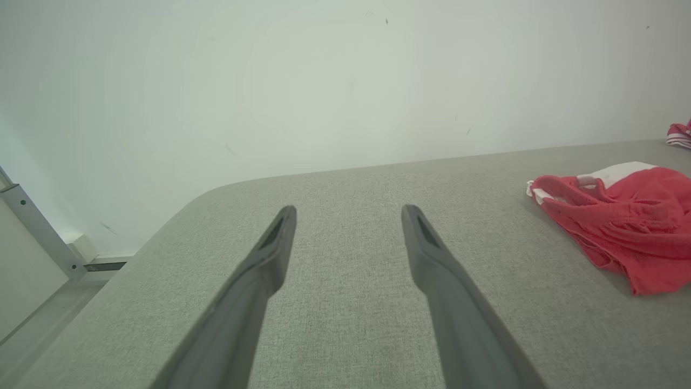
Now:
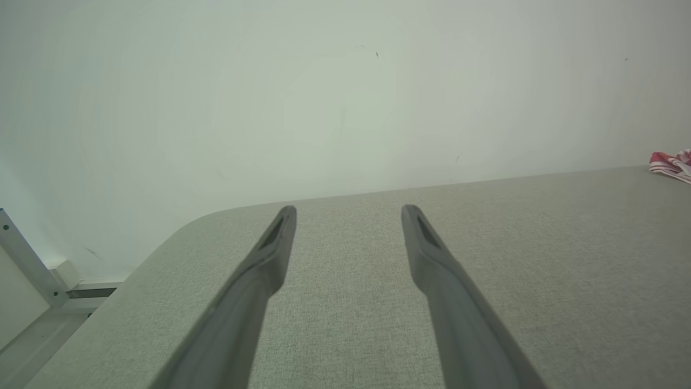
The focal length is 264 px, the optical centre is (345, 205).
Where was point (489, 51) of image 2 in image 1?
[505, 16]
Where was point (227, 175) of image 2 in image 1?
[235, 150]
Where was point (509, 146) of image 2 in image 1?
[522, 118]
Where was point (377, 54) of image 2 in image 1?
[387, 20]
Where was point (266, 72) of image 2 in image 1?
[273, 42]
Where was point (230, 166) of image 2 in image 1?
[238, 140]
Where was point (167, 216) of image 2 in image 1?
[178, 191]
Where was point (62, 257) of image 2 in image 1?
[79, 232]
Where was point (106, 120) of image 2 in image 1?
[114, 94]
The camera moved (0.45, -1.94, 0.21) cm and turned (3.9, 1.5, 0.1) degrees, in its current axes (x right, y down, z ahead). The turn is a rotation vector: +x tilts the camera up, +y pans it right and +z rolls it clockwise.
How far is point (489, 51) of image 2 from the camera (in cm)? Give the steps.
Match in image 1: (505, 16)
Lens distortion: too large to triangulate
Depth by eye ≈ 55.3 cm
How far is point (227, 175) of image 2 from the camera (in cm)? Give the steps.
Match in image 1: (235, 150)
Lens distortion: small
With the camera's turn undone = (235, 150) rotated by (-3.9, -1.5, -0.1) degrees = (228, 168)
Parallax in y = 168 - 175 = -7 px, too small to triangulate
Depth by eye ≈ 66.4 cm
